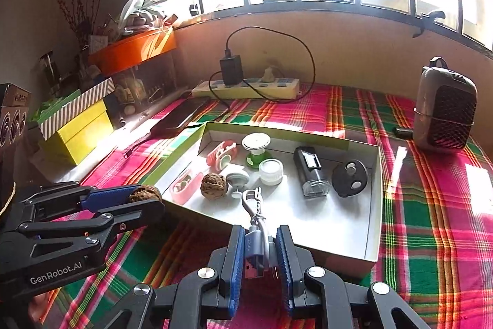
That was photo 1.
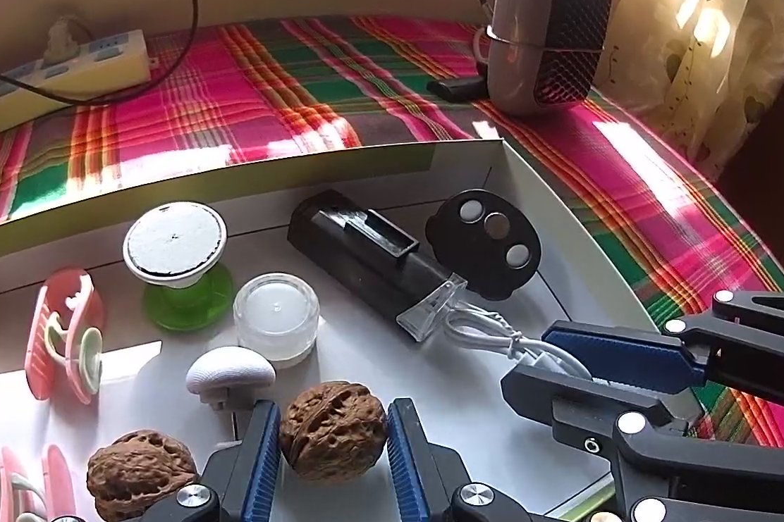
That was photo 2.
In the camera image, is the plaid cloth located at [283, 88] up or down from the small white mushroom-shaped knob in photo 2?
up
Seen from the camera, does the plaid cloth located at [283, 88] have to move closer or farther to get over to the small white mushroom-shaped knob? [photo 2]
closer
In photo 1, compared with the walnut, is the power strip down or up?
up
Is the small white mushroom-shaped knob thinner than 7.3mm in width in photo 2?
No
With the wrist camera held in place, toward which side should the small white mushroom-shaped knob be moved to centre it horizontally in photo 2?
right
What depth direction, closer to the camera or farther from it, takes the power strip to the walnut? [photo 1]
closer
